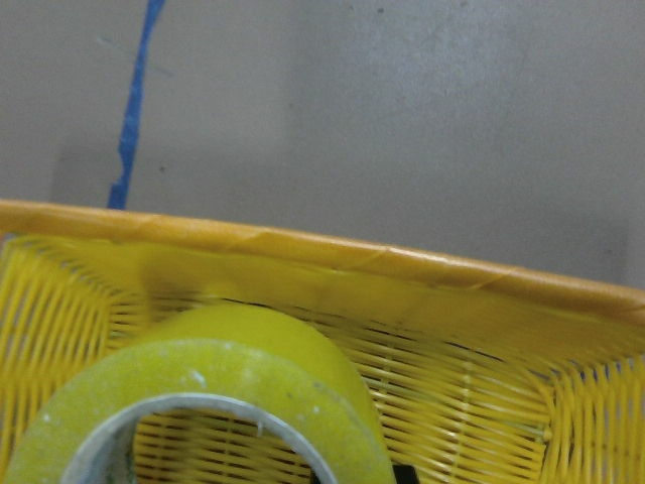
lens-to-point at (622, 117) distance:
227 mm.
distance from camera to the point at (58, 383):
216 mm.
the point at (494, 133) or the point at (164, 389) farther away:
The point at (494, 133).
distance the point at (622, 117) to the point at (199, 446):
263 mm.
3D dist the point at (494, 133) to the point at (58, 383):
240 mm.
the point at (199, 446) distance to camera:
230 mm.
the point at (442, 371) camera depth:
220 mm.
